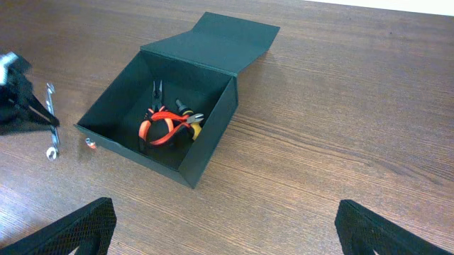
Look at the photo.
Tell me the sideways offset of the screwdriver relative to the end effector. 0.075 meters left
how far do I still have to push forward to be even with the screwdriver 0.324 meters
